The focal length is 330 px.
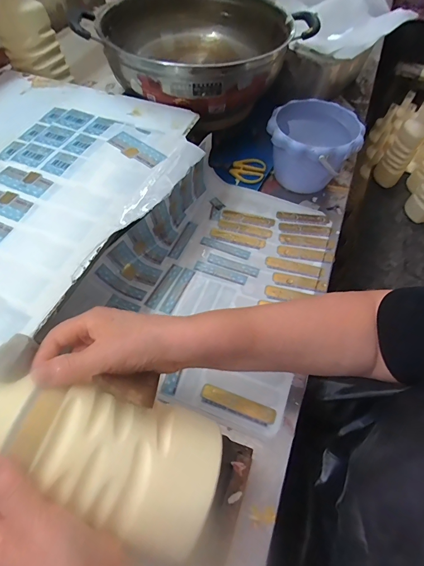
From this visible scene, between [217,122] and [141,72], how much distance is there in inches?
5.53

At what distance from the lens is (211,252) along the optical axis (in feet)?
1.76

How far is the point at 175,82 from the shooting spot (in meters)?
0.50

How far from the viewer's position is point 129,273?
50.1 centimetres

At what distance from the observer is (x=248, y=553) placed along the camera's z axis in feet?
1.10

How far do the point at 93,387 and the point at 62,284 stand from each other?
13.4 centimetres

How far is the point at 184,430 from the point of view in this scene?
0.940 feet

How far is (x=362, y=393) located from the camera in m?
0.46

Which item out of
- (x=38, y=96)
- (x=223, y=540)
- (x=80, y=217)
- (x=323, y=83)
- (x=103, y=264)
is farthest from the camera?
(x=323, y=83)

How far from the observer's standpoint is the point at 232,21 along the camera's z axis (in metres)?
0.65

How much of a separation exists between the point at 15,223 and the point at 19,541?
1.064ft

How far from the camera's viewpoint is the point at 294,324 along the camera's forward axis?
317 millimetres

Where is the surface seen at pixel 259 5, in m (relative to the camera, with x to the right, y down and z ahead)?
(0.087, -0.509, 0.608)

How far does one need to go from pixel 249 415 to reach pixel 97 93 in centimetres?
55.8

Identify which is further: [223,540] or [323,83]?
[323,83]

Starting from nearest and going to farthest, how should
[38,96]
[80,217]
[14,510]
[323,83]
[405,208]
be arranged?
[14,510] < [80,217] < [38,96] < [323,83] < [405,208]

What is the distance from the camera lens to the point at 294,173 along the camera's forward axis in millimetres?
593

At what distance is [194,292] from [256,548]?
0.31m

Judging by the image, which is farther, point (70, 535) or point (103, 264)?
point (103, 264)

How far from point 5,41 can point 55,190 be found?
0.39 meters

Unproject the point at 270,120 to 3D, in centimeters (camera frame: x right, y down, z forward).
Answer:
(9.8, -27.3, 55.6)

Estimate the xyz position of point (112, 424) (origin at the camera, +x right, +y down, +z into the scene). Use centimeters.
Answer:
(-7.7, 11.0, 25.9)

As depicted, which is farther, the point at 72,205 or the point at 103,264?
the point at 103,264
